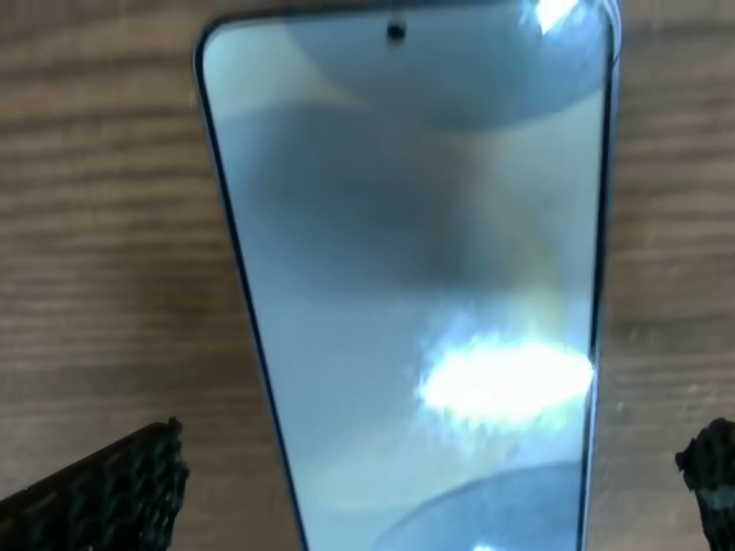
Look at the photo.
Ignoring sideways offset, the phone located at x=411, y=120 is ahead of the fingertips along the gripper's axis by 1.1 inches.
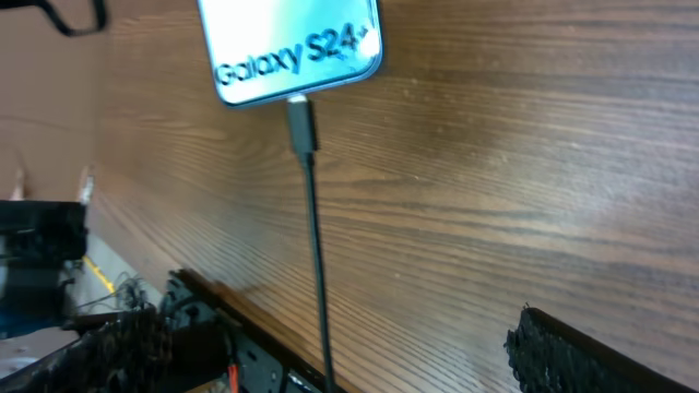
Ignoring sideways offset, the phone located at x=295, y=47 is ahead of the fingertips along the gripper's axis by 2.6 inches.
